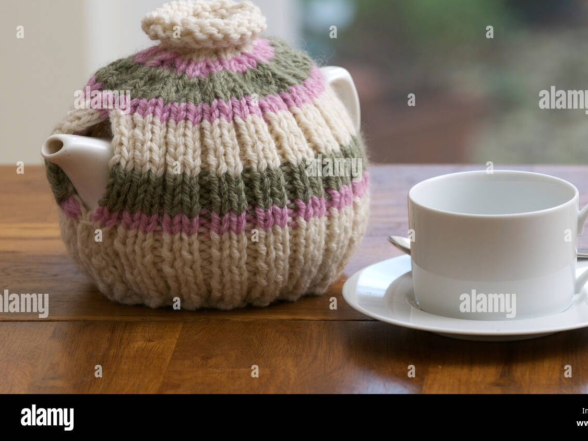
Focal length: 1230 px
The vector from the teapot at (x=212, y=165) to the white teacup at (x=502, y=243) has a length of 149 mm.
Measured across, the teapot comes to 162 mm.
